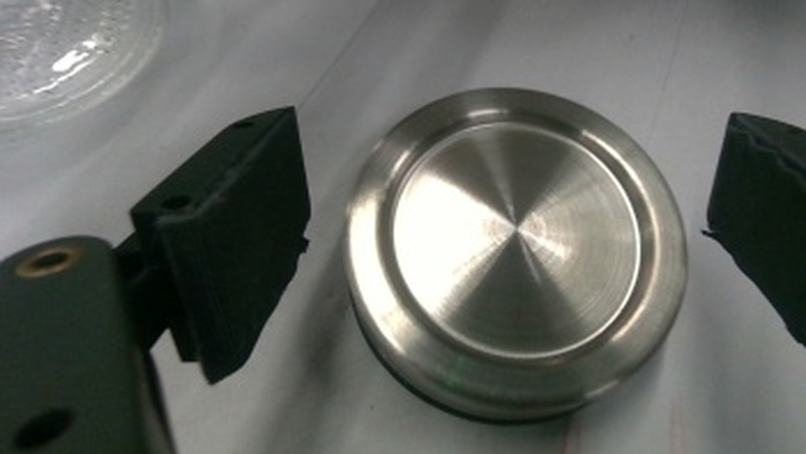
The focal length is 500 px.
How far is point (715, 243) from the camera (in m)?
0.129
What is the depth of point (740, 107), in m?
0.152
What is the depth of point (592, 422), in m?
0.105
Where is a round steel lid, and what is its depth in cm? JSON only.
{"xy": [516, 238], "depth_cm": 10.4}
